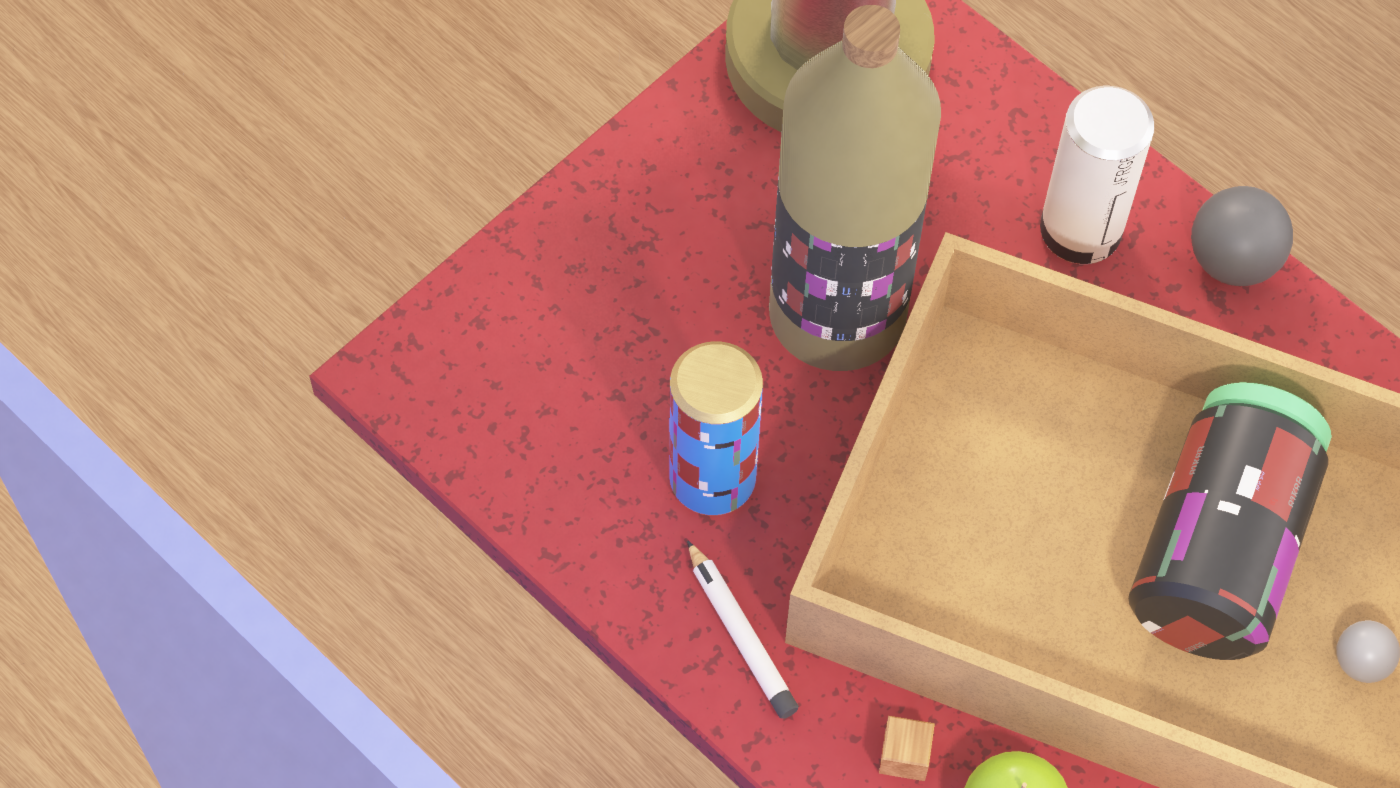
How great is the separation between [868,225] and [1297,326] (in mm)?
339

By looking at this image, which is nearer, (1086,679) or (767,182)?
(1086,679)

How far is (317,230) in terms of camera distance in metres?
2.758

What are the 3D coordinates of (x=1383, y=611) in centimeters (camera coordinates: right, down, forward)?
(41.1, 13.1, 160.7)

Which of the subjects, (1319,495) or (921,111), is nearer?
(921,111)

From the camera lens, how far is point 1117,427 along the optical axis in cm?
166.1

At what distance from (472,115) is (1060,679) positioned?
1.399 metres

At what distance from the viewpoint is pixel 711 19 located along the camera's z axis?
288.4cm

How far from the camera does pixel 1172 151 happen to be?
281.4 centimetres

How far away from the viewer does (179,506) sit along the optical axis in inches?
102.94

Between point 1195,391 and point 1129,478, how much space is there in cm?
7.3

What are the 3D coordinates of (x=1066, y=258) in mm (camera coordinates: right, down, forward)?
(234, -87, 1711)

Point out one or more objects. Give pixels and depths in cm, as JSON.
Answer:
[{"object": "can", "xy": [714, 427], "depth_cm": 152.2}, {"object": "bottle", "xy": [851, 195], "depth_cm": 149.2}]

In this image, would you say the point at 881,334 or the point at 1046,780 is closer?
the point at 1046,780

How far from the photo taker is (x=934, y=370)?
1678mm

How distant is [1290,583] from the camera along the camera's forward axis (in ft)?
5.298

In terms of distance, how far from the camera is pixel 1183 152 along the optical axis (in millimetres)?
2814

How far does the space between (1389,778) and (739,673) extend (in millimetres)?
384
